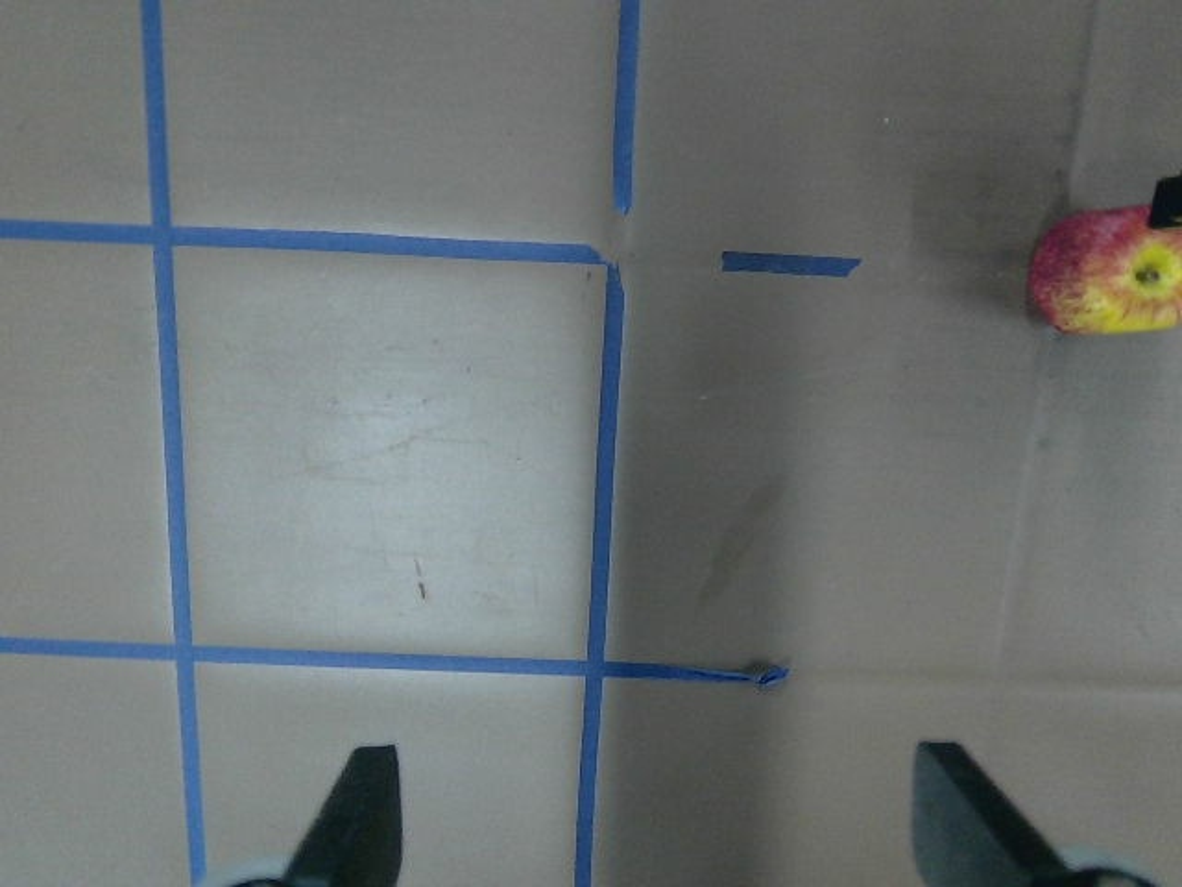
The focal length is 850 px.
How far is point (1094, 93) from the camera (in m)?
0.44
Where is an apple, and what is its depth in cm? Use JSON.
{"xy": [1105, 272], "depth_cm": 40.3}
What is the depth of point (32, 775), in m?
0.52
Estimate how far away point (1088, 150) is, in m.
0.45
